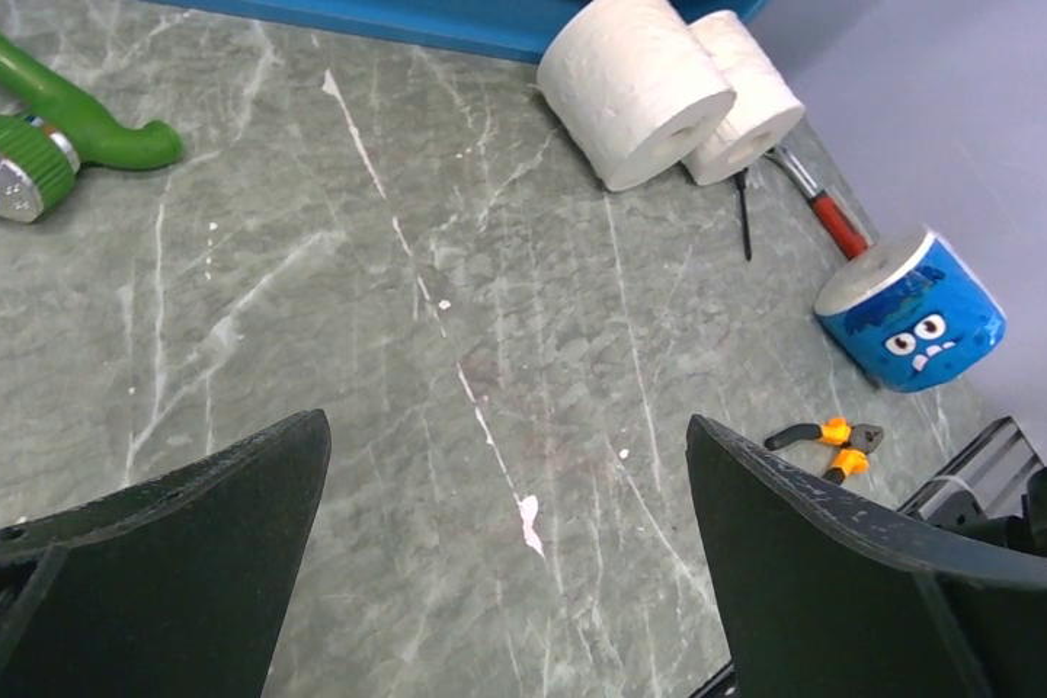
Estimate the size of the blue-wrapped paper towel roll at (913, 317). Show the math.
Physical span ≈ 12.9 cm
Edges: (861, 255), (959, 372)
Span in the image = √((959 - 861)² + (372 - 255)²) = 153 px
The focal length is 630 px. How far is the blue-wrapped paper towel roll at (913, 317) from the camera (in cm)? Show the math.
Depth = focal length · physical span / span in the image = 630 · 12.9 / 153 = 53.1 cm
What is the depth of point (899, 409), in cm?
58.0
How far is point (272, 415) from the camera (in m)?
0.294
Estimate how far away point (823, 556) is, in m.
0.082
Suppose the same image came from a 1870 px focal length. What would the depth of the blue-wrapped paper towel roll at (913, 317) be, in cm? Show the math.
Depth = focal length · physical span / span in the image = 1870 · 12.9 / 153 = 157.7 cm
